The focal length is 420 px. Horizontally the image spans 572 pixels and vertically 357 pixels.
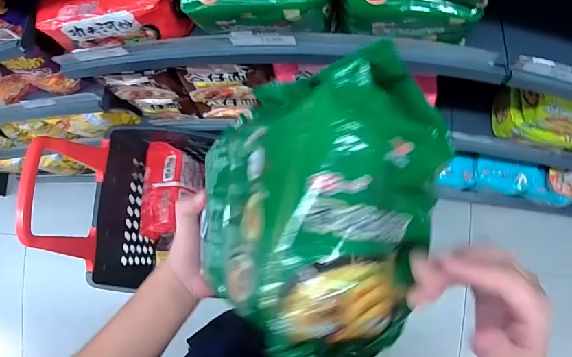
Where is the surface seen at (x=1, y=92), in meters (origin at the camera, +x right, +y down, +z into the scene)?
(-0.670, -0.242, 0.832)

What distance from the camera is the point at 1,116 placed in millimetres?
947

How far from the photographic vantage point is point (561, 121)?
762mm

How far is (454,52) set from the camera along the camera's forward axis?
61.4 cm

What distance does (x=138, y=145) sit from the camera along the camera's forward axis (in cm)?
105.9

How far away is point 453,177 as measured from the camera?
4.105 feet

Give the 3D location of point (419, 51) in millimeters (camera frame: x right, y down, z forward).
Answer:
(205, -203, 613)

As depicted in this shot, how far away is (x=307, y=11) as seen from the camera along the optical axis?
543 millimetres

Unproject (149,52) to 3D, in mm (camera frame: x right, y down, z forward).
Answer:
(-237, -232, 698)

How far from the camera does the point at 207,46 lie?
681 mm

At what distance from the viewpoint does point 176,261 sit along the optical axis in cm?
39.9

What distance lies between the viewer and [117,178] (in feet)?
3.221
